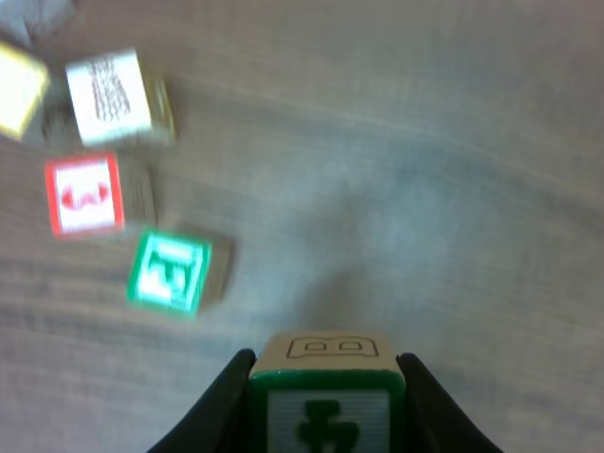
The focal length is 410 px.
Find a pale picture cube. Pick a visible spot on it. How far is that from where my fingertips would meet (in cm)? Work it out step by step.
Where the fingertips would meet: at (339, 374), depth: about 9.5 cm
Pale picture cube: at (180, 269), depth: about 16.2 cm
Ahead = object depth - fingertip depth = 16.2 - 9.5 = 6.7 cm
Right of the fingertips: about -6.3 cm
Down from the fingertips: about -1.7 cm
Straight-line distance = sqrt(ahead^2 + right^2 + down^2) = sqrt(6.7^2 + (-6.3)^2 + (-1.7)^2) = 9.4 cm
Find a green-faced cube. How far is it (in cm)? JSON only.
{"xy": [325, 378], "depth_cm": 7.8}
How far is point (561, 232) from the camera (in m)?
0.193
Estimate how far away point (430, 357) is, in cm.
19.0
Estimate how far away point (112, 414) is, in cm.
18.9
